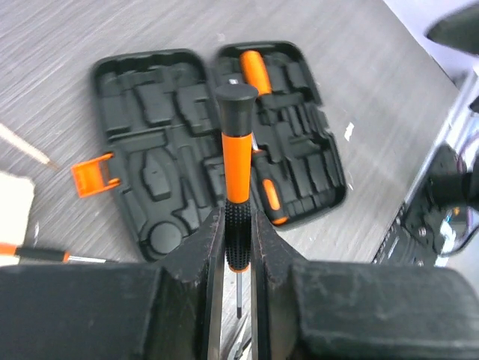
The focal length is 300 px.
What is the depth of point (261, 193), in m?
0.373
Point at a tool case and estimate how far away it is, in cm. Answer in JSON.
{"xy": [159, 116], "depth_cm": 34.5}
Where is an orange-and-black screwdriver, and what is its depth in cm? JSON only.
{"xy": [236, 97], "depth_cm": 10.2}
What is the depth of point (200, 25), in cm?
41.4
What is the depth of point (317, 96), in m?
0.425
